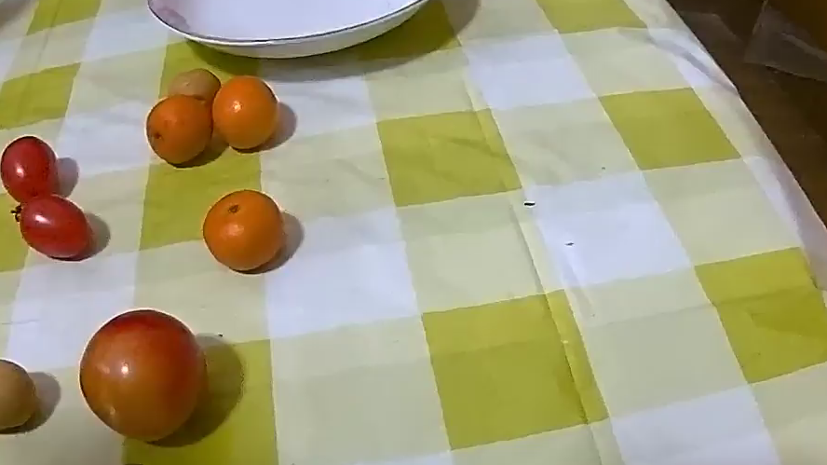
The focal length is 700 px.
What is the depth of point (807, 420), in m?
0.221
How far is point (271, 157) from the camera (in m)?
0.321
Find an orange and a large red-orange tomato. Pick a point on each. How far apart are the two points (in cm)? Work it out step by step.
Orange: pixel (240, 226), depth ≈ 26.5 cm
Large red-orange tomato: pixel (142, 374), depth ≈ 21.1 cm
Gap across the image ≈ 5.7 cm
Depth gap = 26.5 − 21.1 = 5.4 cm
Total distance = √(gap across the image² + depth gap²) = √(5.7² + 5.4²) = 7.9 cm
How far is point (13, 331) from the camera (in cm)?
26.5
